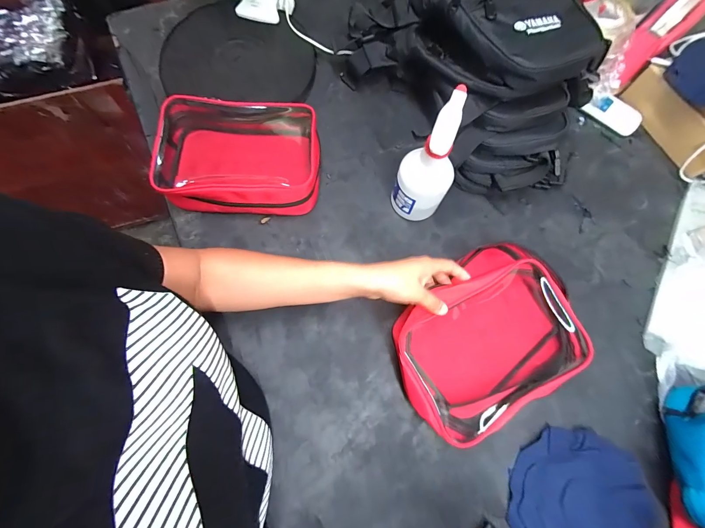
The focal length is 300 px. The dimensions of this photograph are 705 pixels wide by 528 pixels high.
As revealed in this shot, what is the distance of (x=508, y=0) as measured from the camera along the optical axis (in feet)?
1.348

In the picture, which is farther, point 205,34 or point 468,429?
point 205,34

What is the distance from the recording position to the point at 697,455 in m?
0.354

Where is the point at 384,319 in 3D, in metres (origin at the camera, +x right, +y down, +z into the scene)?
(0.048, 0.082, 0.447)

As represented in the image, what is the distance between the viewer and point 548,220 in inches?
20.30

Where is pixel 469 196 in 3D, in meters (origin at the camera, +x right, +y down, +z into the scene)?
(0.204, -0.118, 0.526)

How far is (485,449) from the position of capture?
0.402 meters

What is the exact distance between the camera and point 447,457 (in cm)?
39.7

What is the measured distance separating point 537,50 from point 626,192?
333mm

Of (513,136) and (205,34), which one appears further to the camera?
(205,34)

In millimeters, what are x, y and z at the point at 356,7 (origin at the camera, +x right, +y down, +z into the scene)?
(7, -419, 493)

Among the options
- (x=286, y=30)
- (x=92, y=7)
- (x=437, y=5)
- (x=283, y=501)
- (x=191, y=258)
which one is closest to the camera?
(x=191, y=258)

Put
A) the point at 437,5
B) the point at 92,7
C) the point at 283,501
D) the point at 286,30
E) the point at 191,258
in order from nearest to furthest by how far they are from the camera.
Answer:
the point at 191,258 < the point at 283,501 < the point at 437,5 < the point at 286,30 < the point at 92,7

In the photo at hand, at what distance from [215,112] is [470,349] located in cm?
53.1

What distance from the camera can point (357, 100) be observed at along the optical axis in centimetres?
58.4

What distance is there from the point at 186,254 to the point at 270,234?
0.166 m

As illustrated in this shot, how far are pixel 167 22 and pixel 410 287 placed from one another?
0.723m

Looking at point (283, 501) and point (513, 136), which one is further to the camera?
point (513, 136)

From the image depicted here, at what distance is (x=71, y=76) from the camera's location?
91.4 centimetres

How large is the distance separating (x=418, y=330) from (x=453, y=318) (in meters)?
0.051

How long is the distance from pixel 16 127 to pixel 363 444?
1.150m

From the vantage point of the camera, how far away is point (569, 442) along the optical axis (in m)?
0.402

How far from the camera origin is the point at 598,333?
0.463 meters
